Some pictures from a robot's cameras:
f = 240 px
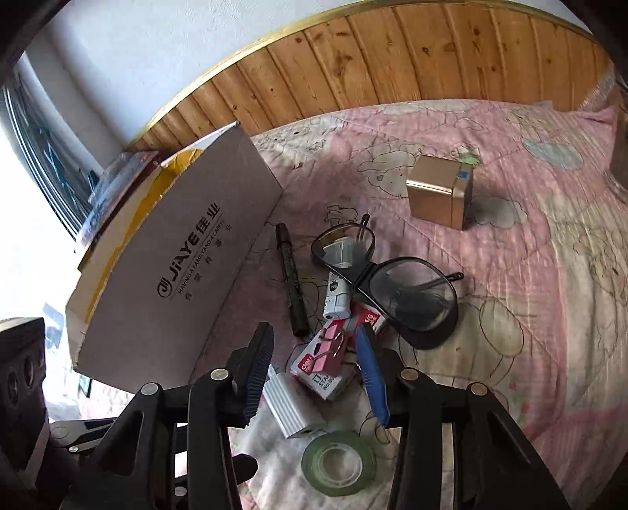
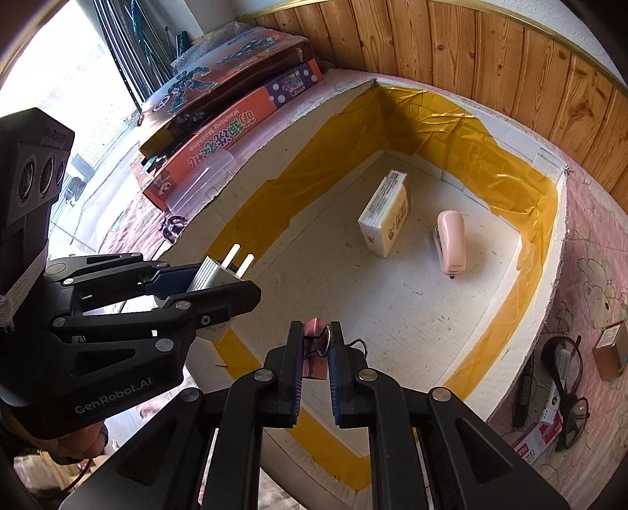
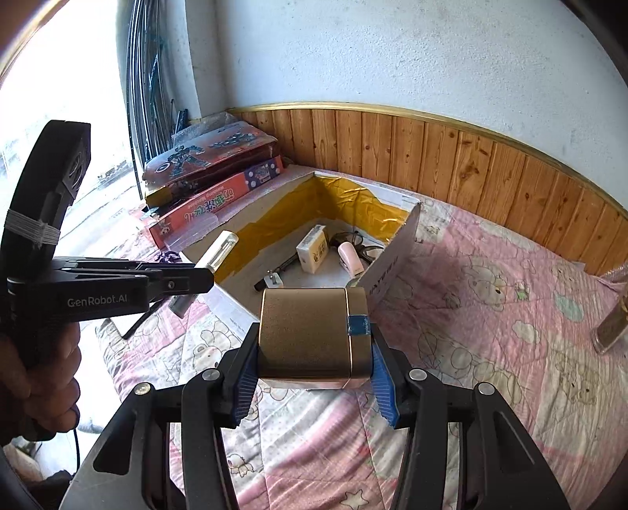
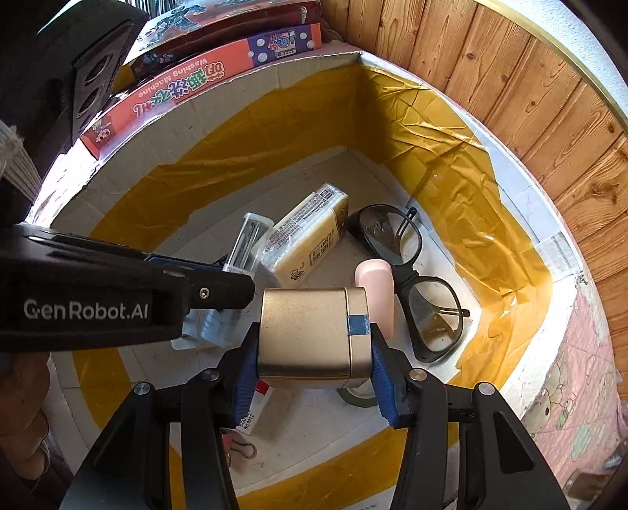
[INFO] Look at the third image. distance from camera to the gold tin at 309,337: 10.5cm
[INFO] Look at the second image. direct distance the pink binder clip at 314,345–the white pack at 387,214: 13.8cm
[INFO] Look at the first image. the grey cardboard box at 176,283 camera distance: 19.3cm
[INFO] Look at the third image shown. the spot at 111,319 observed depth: 35.0cm
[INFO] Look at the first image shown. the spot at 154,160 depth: 56.2cm
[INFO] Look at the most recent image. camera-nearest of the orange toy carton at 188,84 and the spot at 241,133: the spot at 241,133
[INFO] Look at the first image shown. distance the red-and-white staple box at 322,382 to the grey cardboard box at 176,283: 15.0cm
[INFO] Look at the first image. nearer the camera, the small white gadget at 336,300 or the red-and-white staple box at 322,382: the red-and-white staple box
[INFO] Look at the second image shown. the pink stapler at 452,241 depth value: 19.5cm
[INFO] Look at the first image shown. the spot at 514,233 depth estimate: 15.5cm
